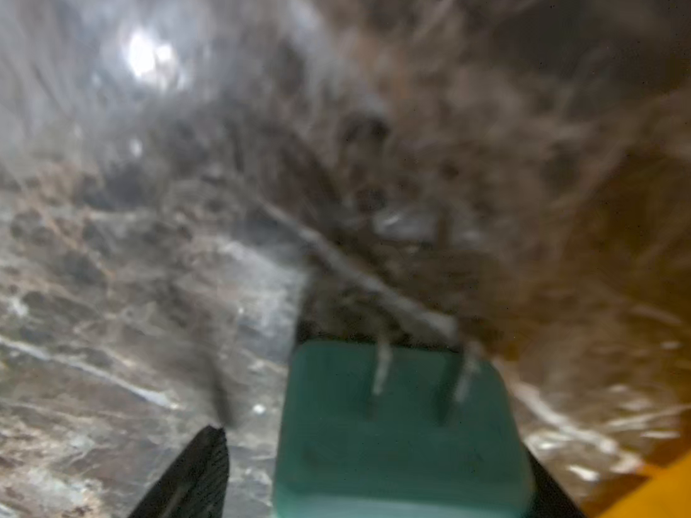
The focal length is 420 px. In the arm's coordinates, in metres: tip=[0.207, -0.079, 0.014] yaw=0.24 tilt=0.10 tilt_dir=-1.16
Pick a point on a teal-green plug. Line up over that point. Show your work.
Teal-green plug: at (397, 459)
Spot straight below the gripper: (349, 445)
Gap right in the image ≈ 0.007 m
Gap up in the image ≈ 0.025 m (measured in the arm's xy plane; from this camera angle, the point appears below the landing spot)
Image right, in the arm's axes = (cos(yaw), sin(yaw)) = (cos(0.24), sin(0.24)) = (0.971, 0.238)
Image up, in the arm's axes = (-sin(yaw), cos(yaw)) = (-0.238, 0.971)
Move = gap right · image right + gap up · image up = 0.007 · (0.971, 0.238) + 0.025 · (-0.238, 0.971) = (0.001, 0.026) m
New position = tip + move = (0.207, -0.079) + (0.001, 0.026) = (0.208, -0.053) m
Distance to move = √(0.001² + 0.026²) = 0.026 m
Lined up already (within 0.02 m)? 0.026 ≥ 0.02, so no
